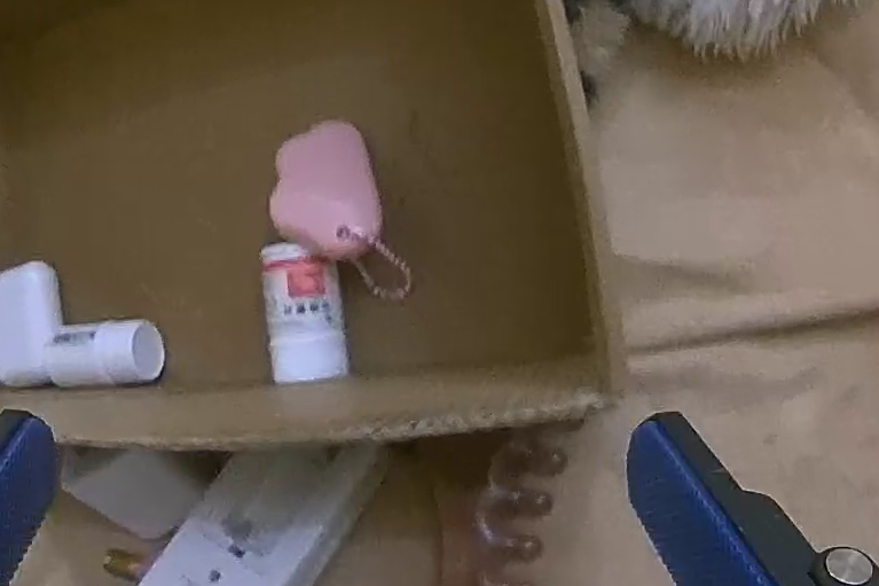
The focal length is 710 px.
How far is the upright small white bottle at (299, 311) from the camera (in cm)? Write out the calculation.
Actual span ≈ 2.6 cm
Endpoints: (265, 316), (342, 306)
Span in pixels = √((342 − 265)² + (316 − 306)²) = 78 px
Distance from the camera = focal length × actual span ÷ span in pixels = 710 × 2.6 ÷ 78 = 23.7 cm
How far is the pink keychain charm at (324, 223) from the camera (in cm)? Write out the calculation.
Actual span ≈ 3.3 cm
Endpoints: (285, 237), (379, 204)
Span in pixels = √((379 − 285)² + (237 − 204)²) = 100 px
Distance from the camera = focal length × actual span ÷ span in pixels = 710 × 3.3 ÷ 100 = 23.4 cm
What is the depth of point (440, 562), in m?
0.203
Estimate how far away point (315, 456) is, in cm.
22.3
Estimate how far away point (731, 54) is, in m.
0.234
